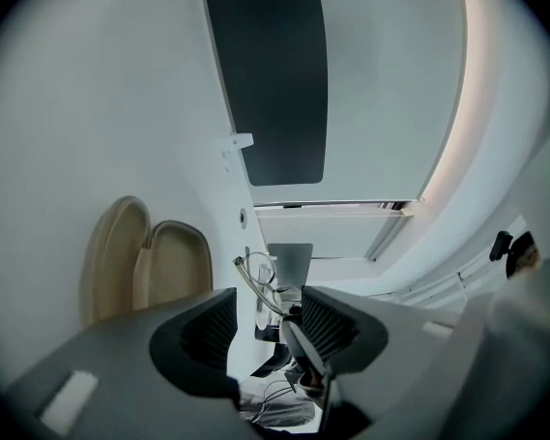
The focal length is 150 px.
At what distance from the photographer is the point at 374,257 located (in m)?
1.34

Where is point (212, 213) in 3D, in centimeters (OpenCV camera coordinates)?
(-12.9, -1.4, 28.7)

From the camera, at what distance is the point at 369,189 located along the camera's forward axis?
27.39 inches

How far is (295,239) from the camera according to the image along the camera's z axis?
3.817 feet

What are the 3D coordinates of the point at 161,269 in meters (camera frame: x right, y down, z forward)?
(-0.131, 0.057, 0.140)

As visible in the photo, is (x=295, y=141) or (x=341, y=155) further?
(x=341, y=155)

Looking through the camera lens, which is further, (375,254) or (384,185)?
(375,254)

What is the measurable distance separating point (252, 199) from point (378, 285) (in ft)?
6.39

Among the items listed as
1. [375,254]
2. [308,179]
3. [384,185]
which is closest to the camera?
[308,179]

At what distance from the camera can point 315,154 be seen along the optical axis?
38.1 centimetres

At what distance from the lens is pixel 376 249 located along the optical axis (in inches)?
49.08

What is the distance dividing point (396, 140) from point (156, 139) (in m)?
0.80

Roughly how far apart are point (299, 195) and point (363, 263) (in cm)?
118.0

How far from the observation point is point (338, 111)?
437 millimetres

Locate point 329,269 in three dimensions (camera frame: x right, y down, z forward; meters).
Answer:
(0.553, 0.506, 1.397)

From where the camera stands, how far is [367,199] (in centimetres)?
75.3

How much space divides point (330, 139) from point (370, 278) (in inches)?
55.71

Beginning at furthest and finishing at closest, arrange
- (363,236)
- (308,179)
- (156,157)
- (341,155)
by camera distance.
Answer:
(363,236)
(341,155)
(308,179)
(156,157)

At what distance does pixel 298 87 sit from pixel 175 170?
31.5cm

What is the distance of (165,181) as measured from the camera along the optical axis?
0.17 m

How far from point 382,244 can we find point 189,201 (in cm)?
149.5

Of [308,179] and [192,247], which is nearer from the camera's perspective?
[192,247]

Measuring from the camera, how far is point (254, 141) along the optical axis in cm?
37.4
